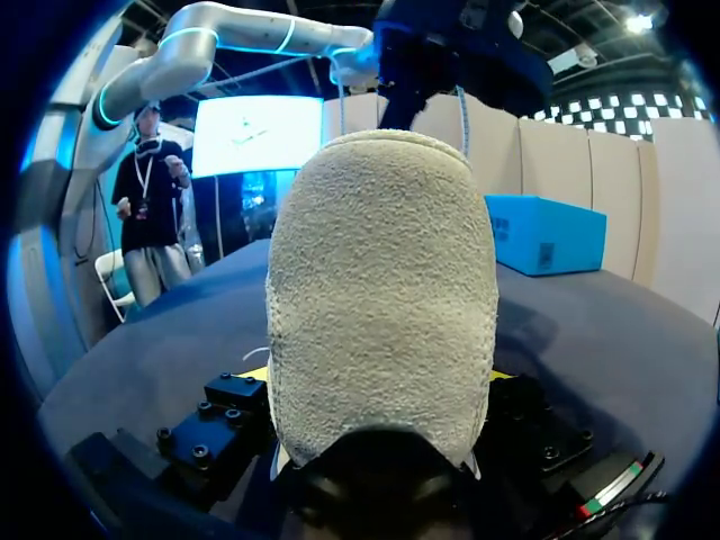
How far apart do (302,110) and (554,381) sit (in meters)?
2.06

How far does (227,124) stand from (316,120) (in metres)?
0.72

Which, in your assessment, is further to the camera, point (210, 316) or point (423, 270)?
point (210, 316)

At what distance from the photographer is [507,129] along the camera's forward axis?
1637mm

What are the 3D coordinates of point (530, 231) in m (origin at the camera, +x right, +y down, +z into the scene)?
(0.268, -0.080, 0.344)

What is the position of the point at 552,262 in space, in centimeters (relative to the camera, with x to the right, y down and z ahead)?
(33.3, -2.7, 35.6)

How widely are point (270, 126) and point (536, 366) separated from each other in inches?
77.88

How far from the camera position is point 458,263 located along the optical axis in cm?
5.6

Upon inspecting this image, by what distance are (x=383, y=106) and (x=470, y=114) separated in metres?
0.72

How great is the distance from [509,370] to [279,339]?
16.3 cm

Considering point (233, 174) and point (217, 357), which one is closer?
point (217, 357)

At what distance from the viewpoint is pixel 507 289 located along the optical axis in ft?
0.99

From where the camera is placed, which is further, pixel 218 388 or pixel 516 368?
pixel 516 368

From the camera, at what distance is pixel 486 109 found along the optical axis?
1503mm

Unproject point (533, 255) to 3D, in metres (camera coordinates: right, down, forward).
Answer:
(0.277, -0.037, 0.349)

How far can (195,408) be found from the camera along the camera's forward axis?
0.10 metres

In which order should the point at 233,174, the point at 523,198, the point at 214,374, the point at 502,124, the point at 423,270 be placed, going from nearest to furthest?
the point at 423,270 → the point at 214,374 → the point at 523,198 → the point at 233,174 → the point at 502,124

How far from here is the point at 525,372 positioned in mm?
141

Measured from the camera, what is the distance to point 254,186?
1.82 m

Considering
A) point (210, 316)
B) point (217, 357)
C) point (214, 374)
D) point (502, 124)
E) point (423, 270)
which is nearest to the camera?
point (423, 270)

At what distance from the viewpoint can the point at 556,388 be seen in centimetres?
11.8

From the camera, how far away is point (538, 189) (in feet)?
5.75

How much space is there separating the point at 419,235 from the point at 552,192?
2412mm
